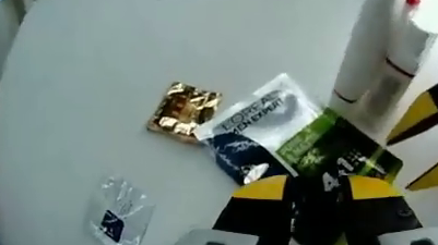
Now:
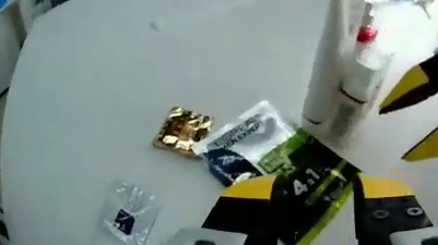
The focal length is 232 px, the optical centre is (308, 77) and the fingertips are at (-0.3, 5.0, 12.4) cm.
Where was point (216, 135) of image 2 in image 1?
[225, 116]
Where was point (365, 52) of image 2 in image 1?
[415, 15]
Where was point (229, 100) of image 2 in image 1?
[240, 74]
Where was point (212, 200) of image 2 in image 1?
[221, 199]
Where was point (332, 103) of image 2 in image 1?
[371, 78]
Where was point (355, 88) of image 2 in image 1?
[403, 58]
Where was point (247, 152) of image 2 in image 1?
[263, 137]
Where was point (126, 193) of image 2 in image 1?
[114, 190]
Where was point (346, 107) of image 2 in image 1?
[391, 80]
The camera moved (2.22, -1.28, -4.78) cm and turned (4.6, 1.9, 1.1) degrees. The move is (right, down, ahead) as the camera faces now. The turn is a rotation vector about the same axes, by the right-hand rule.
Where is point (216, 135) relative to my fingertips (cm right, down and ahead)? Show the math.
In image 1: (225, 116)
Lens distortion: small
Corrected for the turn = (225, 116) rotated by (-4.6, -1.9, -1.1) degrees = (216, 138)
Disparity in y = 138 - 135 = 3 px, too small to triangulate
Estimated depth ≈ 24.8 cm
Right of the camera ≈ -10.6 cm
Down from the camera ≈ 6.8 cm
From the fingertips = (right, down, depth) - fingertips = (-10.6, 6.8, 24.8) - (-0.3, 5.0, 12.4) = (-10.3, 1.8, 12.4) cm
Would closing now pinch that exact spot? no
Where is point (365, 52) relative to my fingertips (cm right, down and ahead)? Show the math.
In image 1: (415, 15)
Lens distortion: too large to triangulate
Estimated depth ≈ 21.3 cm
Right of the camera ≈ 5.4 cm
Down from the camera ≈ -2.3 cm
From the fingertips = (right, down, depth) - fingertips = (5.4, -2.3, 21.3) - (-0.3, 5.0, 12.4) = (5.7, -7.3, 8.9) cm
Would closing now pinch that exact spot? no
